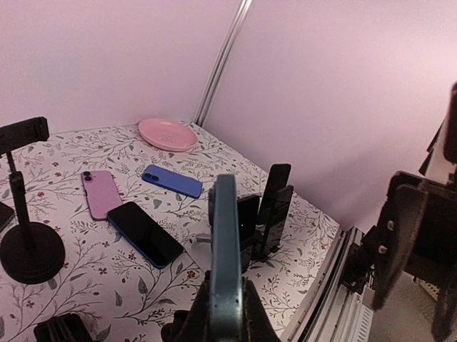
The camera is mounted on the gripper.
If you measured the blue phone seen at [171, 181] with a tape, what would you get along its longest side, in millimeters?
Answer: 150mm
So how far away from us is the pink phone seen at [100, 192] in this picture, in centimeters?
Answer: 44.8cm
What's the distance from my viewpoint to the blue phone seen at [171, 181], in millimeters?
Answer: 579mm
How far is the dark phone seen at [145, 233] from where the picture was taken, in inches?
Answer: 16.0in
